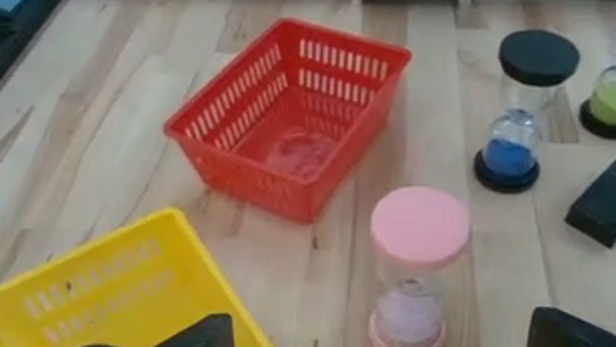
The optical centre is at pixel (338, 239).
Quick one: the pink hourglass relative to the gripper fingertips, in centimeters, axes x right, y down, z forward?
(2.8, -2.8, 14.4)
